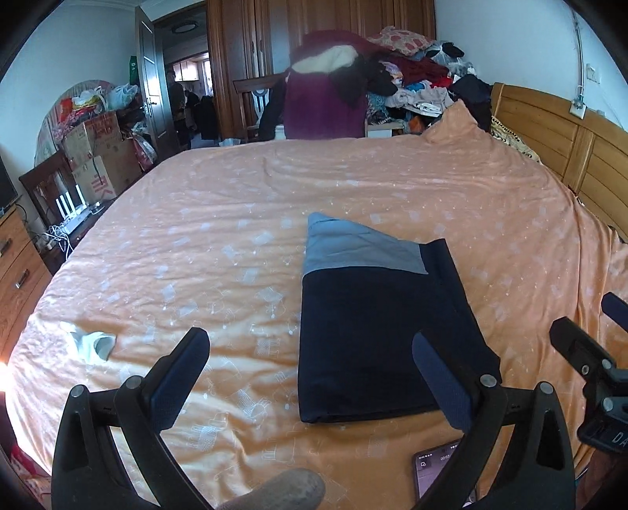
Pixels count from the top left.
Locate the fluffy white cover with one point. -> No fluffy white cover visible.
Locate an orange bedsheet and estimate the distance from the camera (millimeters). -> <235, 204>, 603 millimetres
